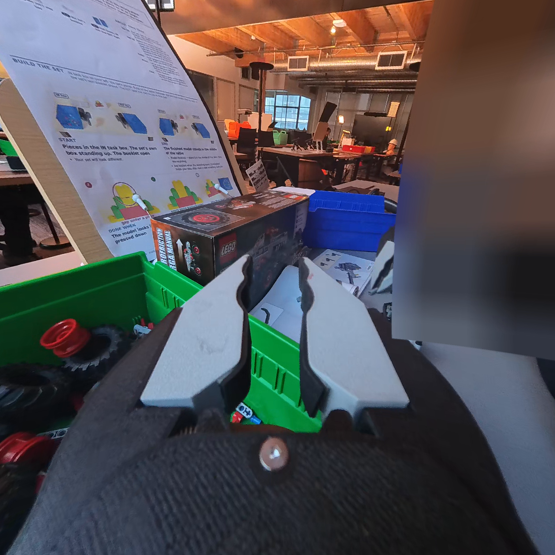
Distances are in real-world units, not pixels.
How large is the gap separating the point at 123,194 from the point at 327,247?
17.29 inches

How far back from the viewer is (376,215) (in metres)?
0.564

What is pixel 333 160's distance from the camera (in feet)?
13.435

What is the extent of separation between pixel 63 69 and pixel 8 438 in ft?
1.226

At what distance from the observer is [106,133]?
309 millimetres

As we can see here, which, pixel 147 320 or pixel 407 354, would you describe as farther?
pixel 147 320

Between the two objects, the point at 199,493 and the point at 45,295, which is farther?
the point at 45,295

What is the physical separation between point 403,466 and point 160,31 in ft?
2.188

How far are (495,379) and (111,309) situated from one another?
464mm

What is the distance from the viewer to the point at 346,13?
14.914ft

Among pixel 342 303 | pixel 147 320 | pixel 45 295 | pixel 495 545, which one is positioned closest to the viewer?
pixel 495 545

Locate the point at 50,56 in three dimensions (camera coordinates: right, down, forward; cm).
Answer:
(-25.2, -24.6, 28.0)

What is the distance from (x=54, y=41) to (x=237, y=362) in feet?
1.453

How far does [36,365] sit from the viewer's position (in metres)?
0.215

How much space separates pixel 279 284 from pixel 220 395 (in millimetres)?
346

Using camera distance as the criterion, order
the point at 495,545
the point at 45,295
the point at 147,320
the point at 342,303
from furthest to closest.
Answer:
the point at 147,320 > the point at 45,295 > the point at 342,303 > the point at 495,545

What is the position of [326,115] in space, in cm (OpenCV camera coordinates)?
(61.7, -200.3, 311.2)

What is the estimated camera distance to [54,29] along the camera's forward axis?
295 millimetres

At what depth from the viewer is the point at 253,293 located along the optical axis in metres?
0.359

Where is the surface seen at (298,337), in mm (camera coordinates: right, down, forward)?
(28, 81, 329)

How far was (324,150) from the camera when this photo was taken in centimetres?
382.7

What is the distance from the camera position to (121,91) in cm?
33.8

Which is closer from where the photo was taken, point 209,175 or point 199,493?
point 199,493
